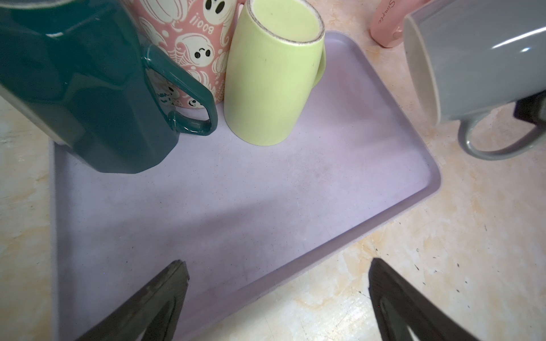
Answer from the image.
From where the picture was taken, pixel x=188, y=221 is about 15.7 cm away.
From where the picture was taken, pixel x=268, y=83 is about 14.2 cm away.
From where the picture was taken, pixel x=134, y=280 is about 13.4 cm away.
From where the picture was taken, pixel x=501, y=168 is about 31.2 cm away.
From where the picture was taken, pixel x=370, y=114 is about 27.1 cm away.
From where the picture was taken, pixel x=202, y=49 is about 14.6 cm away.
